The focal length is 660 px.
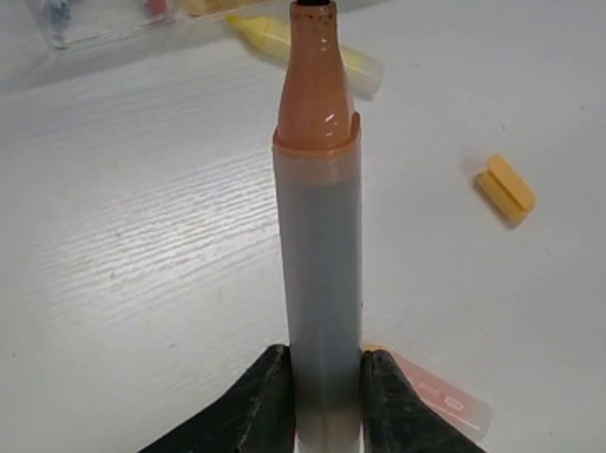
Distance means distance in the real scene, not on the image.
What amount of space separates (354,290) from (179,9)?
321 mm

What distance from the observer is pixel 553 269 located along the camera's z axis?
429 millimetres

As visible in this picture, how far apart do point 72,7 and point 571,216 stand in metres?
0.342

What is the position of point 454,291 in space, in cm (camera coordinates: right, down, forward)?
(9.4, 4.1, 39.9)

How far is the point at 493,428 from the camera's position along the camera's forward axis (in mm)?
372

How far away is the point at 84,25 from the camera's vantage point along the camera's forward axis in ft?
1.265

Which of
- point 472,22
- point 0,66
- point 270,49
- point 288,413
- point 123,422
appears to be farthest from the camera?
point 472,22

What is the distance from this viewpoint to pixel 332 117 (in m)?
0.107

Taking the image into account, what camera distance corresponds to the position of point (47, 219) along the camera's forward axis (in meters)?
0.341

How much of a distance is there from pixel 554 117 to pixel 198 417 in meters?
0.445

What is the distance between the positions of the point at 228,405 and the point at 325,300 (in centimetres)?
2.8

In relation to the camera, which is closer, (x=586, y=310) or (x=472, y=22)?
(x=586, y=310)

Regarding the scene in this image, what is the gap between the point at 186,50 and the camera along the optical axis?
40.2 cm

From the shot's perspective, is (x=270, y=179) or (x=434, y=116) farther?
(x=434, y=116)

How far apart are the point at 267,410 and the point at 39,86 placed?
1.023 feet

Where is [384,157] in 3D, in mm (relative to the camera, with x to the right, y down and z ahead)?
(52, -43, 418)

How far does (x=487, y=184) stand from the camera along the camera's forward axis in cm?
42.9

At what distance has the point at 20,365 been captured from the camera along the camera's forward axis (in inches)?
12.25

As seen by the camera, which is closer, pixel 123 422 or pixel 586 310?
pixel 123 422

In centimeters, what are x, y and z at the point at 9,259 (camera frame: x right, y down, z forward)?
(-14.2, 1.7, 32.8)

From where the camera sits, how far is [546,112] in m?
0.478

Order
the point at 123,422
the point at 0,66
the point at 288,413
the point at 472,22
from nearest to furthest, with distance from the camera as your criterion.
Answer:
1. the point at 288,413
2. the point at 123,422
3. the point at 0,66
4. the point at 472,22

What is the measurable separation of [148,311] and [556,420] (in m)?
0.253
